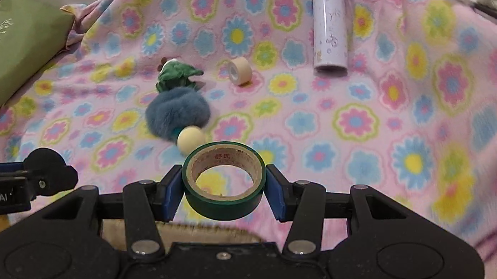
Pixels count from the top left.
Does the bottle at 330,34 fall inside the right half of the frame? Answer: Yes.
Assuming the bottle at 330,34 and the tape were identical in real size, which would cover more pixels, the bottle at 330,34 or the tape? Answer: The tape.
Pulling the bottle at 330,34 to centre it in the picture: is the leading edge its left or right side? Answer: Left.
